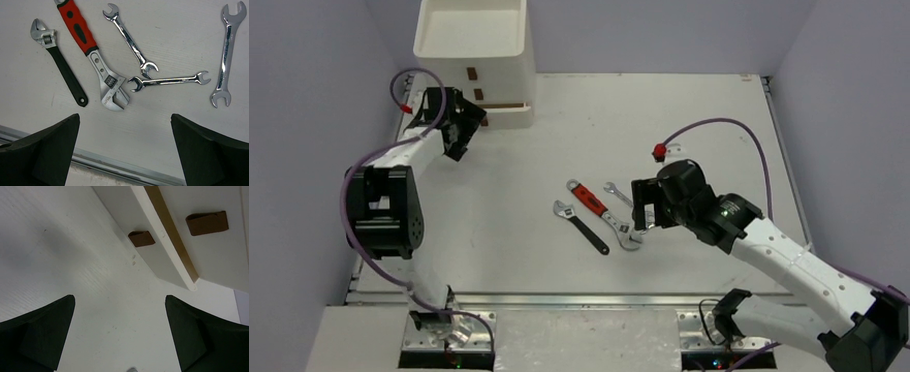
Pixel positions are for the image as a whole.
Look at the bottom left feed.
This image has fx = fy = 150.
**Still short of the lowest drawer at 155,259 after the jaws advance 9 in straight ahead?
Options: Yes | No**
No

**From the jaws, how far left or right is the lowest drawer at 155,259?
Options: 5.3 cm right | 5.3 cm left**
5.3 cm right

